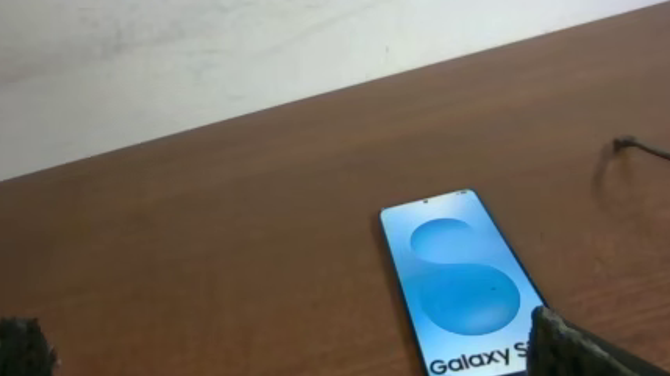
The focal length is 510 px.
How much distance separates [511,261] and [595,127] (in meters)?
0.18

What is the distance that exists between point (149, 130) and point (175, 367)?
37.4 cm

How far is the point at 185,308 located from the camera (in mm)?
359

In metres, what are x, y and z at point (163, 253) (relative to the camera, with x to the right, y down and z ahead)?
(-0.145, 0.055, 0.418)

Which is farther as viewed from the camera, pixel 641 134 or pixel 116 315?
pixel 641 134

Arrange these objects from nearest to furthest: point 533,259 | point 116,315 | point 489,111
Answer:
1. point 533,259
2. point 116,315
3. point 489,111

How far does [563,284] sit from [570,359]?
0.25 meters

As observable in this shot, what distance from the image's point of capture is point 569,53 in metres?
0.57

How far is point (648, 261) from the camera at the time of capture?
0.32 meters

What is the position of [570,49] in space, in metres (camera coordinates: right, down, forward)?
(0.260, -0.155, 0.577)

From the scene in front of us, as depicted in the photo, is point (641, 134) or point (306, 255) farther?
point (641, 134)

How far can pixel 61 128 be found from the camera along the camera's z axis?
59.5 centimetres

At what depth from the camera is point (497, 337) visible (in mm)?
283

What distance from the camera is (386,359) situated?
29.3 centimetres

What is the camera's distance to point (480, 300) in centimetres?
30.7

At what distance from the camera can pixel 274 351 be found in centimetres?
31.3

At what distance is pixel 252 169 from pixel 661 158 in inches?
13.47

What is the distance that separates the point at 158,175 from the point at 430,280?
33.7 cm

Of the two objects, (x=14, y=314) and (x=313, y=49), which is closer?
(x=14, y=314)

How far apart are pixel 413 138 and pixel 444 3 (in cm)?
20.0

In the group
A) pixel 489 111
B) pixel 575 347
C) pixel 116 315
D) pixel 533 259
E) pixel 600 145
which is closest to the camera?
pixel 575 347

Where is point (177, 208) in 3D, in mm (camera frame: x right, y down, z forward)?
(-151, 19, 474)

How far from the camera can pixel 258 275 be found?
37.3 cm
